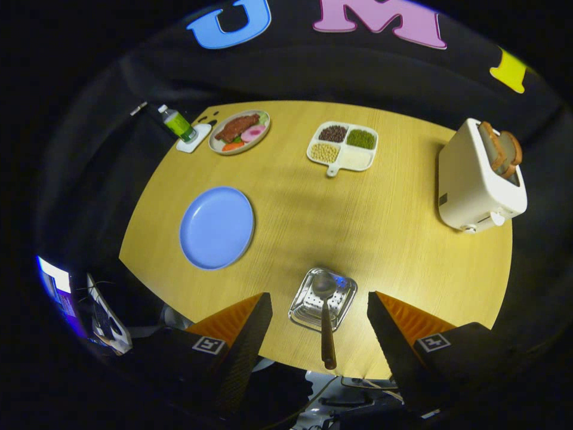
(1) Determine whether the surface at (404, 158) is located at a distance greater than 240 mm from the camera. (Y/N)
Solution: Y
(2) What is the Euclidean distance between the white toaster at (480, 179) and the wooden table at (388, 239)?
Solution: About 213 mm, straight-line.
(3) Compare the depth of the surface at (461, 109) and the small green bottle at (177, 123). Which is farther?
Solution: The small green bottle at (177, 123) is farther.
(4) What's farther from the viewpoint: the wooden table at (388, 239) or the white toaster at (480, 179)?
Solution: That would be the wooden table.
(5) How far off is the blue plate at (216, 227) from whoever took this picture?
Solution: I'd say 435 mm.
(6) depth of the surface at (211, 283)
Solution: The depth is 391 mm.
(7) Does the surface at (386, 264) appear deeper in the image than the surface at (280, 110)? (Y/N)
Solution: N
